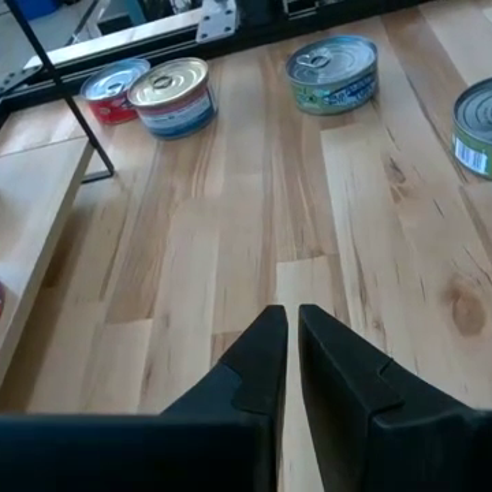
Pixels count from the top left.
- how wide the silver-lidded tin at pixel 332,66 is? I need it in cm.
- My estimate is 7.6 centimetres.
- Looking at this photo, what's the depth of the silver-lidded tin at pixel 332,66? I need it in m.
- Looks like 0.403 metres.
